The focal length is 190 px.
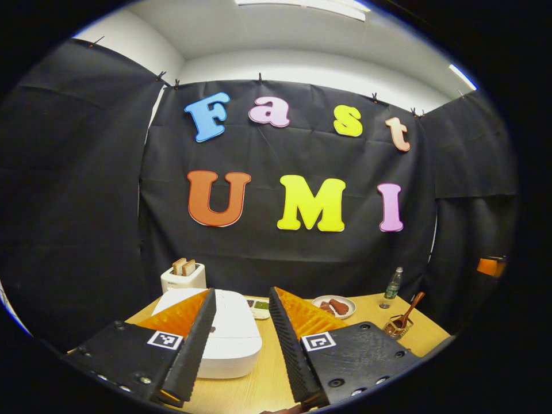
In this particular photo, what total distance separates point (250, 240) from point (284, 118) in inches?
30.90

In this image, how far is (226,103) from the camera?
89.3 cm

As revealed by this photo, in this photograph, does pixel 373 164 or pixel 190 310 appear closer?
pixel 190 310

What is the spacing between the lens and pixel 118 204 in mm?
652

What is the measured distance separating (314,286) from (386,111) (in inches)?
54.74

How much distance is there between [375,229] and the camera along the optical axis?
0.922 metres

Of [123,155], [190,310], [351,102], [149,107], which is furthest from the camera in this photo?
[351,102]

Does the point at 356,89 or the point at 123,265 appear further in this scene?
the point at 356,89

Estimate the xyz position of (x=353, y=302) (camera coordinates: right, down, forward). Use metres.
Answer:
(0.404, 0.522, 0.735)

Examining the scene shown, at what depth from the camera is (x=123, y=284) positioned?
25.12 inches

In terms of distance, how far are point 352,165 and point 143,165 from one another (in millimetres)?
1179

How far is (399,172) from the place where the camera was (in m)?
0.940

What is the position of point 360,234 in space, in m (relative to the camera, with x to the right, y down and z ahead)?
(0.471, 0.165, 0.925)

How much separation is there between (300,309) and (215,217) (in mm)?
837

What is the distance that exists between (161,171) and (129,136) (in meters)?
0.298

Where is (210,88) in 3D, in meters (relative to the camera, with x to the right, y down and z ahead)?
(-0.374, -0.857, 0.871)

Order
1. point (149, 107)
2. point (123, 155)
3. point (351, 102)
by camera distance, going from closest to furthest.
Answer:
point (123, 155) → point (149, 107) → point (351, 102)

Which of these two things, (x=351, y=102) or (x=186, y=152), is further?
(x=351, y=102)

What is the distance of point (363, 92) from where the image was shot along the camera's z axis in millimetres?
997

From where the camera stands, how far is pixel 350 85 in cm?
100.1

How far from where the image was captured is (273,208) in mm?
922

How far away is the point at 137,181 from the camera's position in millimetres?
770

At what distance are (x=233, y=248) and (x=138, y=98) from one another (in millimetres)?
1098
